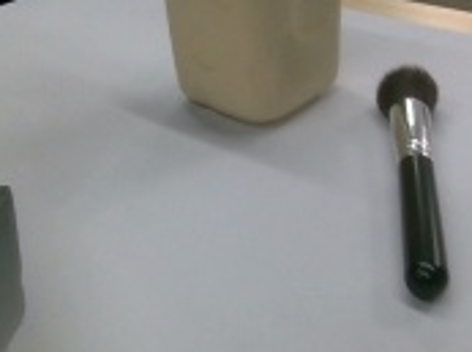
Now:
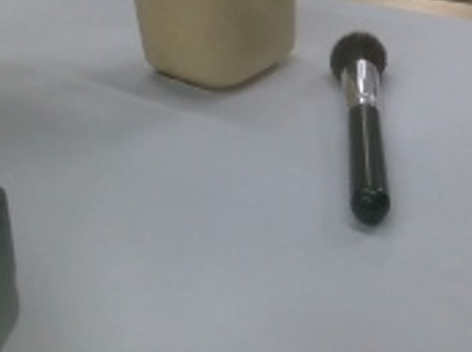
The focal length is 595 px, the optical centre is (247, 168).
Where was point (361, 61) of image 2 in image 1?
[411, 99]
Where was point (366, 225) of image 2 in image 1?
[423, 301]
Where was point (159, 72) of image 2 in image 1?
[194, 102]
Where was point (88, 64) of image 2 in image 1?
[120, 89]
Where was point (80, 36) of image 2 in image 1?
[112, 56]
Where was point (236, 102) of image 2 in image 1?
[275, 140]
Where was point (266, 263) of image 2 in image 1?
[312, 343]
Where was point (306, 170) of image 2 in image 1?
[354, 227]
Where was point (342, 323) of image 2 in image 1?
out of view
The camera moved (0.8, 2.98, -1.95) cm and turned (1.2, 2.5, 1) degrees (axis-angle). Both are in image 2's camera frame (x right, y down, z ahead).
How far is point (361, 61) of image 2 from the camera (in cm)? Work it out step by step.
Match in image 1: (411, 99)
Lens distortion: small
Corrected for the turn = (411, 99) rotated by (-1.2, -2.5, -1) degrees = (382, 110)
Shift in y = 110 - 61 = 49 px
Pixels from centre = 110 - 168 = -58 px
Depth = (focal length * move down - pixels from centre * move ahead) / shift = (595 * 2.98 - (-58) * (-1.95)) / 49 = (1773.1 - 113.1) / 49 = 1660 / 49 = 33.9 cm
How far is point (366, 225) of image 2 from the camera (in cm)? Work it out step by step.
Match in image 1: (423, 301)
Lens distortion: small
Corrected for the turn = (423, 301) rotated by (-1.2, -2.5, -1) degrees = (398, 310)
Shift in y = 310 - 225 = 85 px
Pixels from centre = 310 - 168 = 142 px
Depth = (focal length * move down - pixels from centre * move ahead) / shift = (595 * 2.98 - 142 * (-1.95)) / 85 = (1773.1 - (-276.9)) / 85 = 2050 / 85 = 24.1 cm
